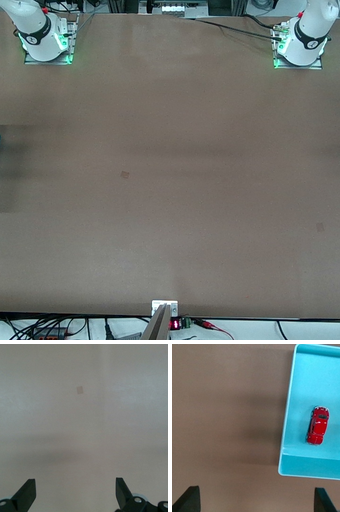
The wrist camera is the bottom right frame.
1. Of the two, the surface at 209,354 and the surface at 210,510, which one is farther back?
surface at 210,510
2. does the car located at 317,425 exceed 32 centimetres in distance from the camera
Yes
3. Please report the distance between the lens and the surface at 239,424. Measure in cm. Number only.
56.5
4. I'd like the distance from the camera to the surface at 201,390. Measure in cm. Number only.
54.0
5. Which of these is closer to the viewer: the surface at 245,352 or the surface at 249,484?
surface at 245,352
